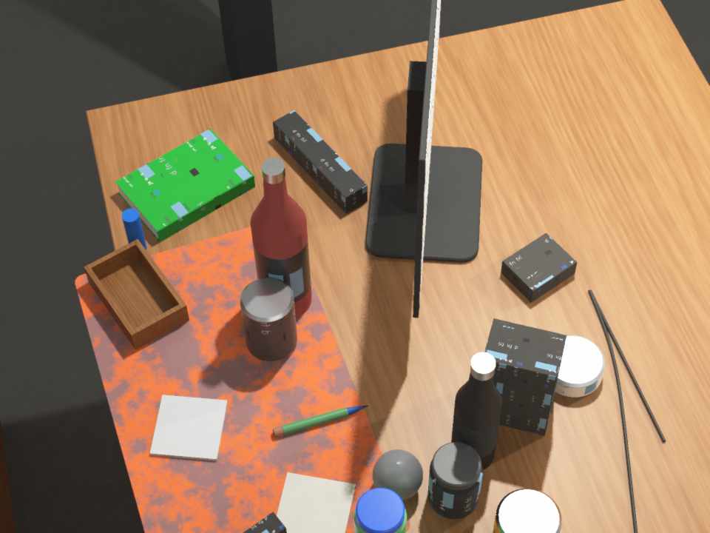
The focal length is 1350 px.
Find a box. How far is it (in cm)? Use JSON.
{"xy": [538, 267], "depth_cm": 197.2}
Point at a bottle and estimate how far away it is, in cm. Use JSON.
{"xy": [478, 409], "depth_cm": 169.2}
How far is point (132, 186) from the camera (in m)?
2.073
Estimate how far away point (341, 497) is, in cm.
179.0
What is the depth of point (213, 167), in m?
2.093
